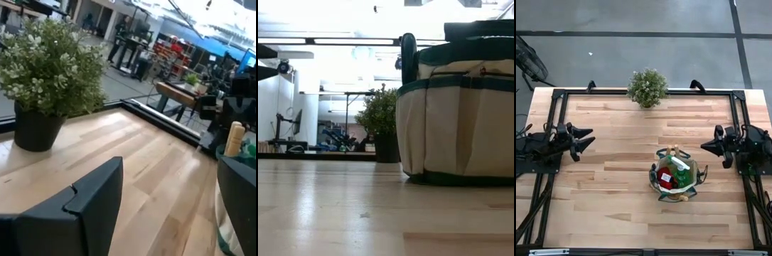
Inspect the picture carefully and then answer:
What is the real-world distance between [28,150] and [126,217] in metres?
0.21

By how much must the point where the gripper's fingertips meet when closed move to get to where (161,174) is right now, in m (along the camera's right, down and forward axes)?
(0.056, 0.083, 0.399)

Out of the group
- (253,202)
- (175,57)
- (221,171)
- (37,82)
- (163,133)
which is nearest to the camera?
(253,202)

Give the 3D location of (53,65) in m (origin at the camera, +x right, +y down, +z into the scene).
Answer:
(-0.106, -0.090, 0.339)

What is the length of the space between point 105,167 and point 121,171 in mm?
13

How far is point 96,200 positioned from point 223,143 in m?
0.72

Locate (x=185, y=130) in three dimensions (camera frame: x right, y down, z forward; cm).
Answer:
(21.1, 0.9, 81.8)

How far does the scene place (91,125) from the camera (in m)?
0.61

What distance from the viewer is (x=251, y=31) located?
3884 millimetres

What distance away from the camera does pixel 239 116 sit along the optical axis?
48.8 centimetres

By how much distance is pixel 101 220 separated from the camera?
74 millimetres

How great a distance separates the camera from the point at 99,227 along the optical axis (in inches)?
2.89

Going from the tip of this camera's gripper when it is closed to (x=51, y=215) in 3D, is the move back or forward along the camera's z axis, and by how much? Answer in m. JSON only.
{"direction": "back", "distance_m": 0.049}

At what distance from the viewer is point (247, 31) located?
3.91 metres

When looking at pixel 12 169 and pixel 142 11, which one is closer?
pixel 12 169

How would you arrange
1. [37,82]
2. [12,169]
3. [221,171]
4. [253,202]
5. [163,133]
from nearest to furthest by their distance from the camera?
[253,202], [221,171], [37,82], [12,169], [163,133]

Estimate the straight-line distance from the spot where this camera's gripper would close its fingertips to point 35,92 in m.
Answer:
0.27

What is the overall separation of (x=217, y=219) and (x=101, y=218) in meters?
0.37

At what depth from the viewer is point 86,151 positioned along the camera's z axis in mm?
481

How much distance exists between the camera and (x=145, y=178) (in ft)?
1.53

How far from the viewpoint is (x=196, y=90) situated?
6.651ft

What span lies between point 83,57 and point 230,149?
278 mm

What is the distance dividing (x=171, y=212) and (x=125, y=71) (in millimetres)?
4683

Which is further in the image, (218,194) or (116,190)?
(218,194)

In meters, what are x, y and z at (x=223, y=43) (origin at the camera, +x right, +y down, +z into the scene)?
(1.791, -1.578, 4.155)

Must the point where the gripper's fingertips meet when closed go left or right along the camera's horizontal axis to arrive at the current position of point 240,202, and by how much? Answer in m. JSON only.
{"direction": "right", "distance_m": 0.021}

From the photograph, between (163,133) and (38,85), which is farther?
(163,133)
